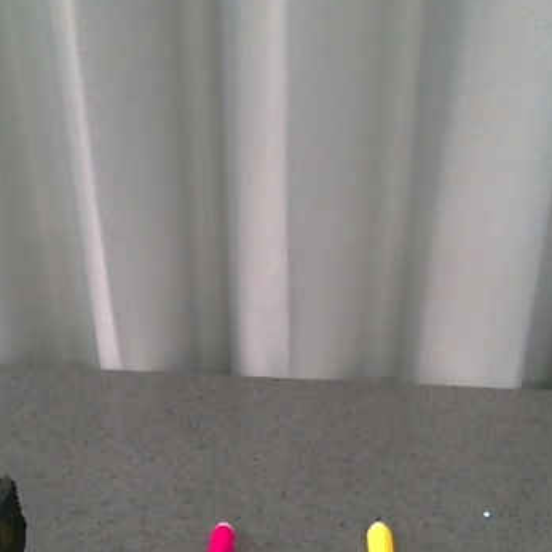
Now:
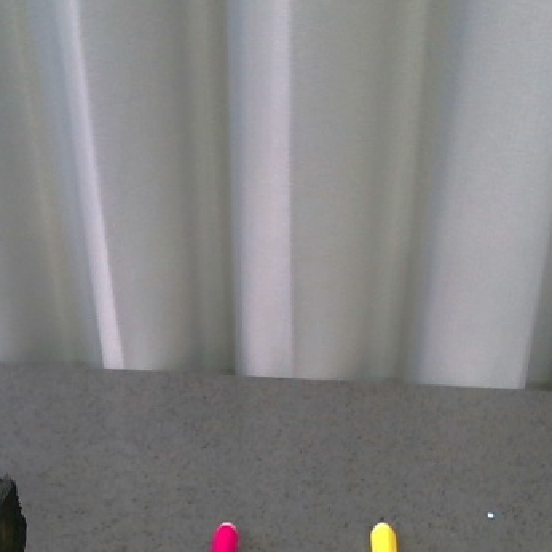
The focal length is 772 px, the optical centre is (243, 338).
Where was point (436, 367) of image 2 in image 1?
[432, 367]
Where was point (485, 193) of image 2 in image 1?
[481, 193]
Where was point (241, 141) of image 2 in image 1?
[237, 141]
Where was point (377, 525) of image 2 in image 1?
[373, 525]
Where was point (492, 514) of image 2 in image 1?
[488, 513]
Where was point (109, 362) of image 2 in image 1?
[106, 363]
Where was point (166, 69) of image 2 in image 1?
[162, 70]
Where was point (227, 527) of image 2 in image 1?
[224, 527]
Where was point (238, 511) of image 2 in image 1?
[235, 511]
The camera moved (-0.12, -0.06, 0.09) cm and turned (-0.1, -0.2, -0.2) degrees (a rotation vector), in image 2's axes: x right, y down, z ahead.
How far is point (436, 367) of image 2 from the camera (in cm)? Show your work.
Same point in image 1: (432, 367)
Lens distortion: small
With the camera's turn undone = (432, 367) rotated by (0.1, 0.2, 0.2) degrees = (435, 366)
Disparity in x = 435 - 436 = -1 px, too small to triangulate
Depth ≈ 63.2 cm
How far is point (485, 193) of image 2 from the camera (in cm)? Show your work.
Same point in image 1: (481, 193)
Lens distortion: small
With the camera's turn undone = (481, 193) rotated by (0.1, 0.2, 0.2) degrees = (485, 192)
Disparity in y = 192 - 193 = -1 px, too small to triangulate
Depth ≈ 54.9 cm
